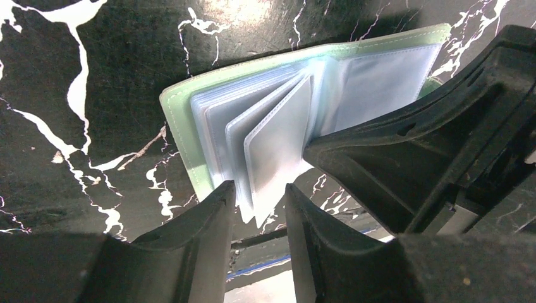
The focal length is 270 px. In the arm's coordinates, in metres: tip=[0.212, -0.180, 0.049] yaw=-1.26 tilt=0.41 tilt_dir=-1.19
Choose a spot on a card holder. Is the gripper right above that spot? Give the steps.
Card holder: pixel (274, 140)
Spot straight below the gripper: (250, 171)
Error right in the image ≈ 0.018 m
Error up in the image ≈ 0.012 m
Image right, in the arm's axes = (cos(yaw), sin(yaw)) = (cos(-1.26), sin(-1.26)) = (0.306, -0.952)
Image up, in the arm's axes = (-sin(yaw), cos(yaw)) = (0.952, 0.306)
Move = error right * image right + error up * image up = 0.018 * (0.306, -0.952) + 0.012 * (0.952, 0.306) = (0.017, -0.013) m
Goal = tip + move = (0.212, -0.180) + (0.017, -0.013) = (0.229, -0.193) m
Length of the move = sqrt(0.017^2 + (-0.013)^2) = 0.021 m
Lined up (within 0.02 m)? 0.021 >= 0.02, so no
